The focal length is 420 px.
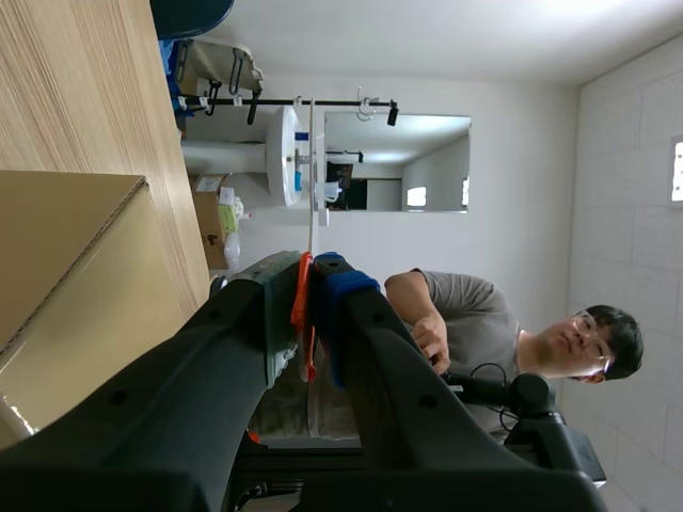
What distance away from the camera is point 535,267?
2.526 meters

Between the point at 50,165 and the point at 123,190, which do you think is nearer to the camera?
the point at 123,190

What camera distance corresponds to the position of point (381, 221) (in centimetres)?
251.2

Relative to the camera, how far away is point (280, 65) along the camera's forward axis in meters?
2.226

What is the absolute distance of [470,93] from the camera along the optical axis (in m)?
2.401

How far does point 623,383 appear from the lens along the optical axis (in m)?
2.086

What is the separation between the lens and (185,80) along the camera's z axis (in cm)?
195.7

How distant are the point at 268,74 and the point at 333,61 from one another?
1.374ft

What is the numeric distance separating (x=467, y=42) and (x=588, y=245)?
4.295ft

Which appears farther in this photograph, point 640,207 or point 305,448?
point 640,207

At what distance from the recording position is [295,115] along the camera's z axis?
2.265 m

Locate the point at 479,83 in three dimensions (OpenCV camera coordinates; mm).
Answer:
(760, -981, 2393)

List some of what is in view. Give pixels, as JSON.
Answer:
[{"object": "person", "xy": [480, 321]}, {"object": "paddle", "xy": [311, 160]}]

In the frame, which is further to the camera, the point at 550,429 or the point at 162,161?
the point at 550,429

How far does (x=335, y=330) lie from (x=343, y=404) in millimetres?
1048

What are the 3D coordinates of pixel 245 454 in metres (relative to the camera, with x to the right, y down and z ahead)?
(-0.208, 0.411, 0.846)

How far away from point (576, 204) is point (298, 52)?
1.786 metres

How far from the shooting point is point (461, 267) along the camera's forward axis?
2536mm
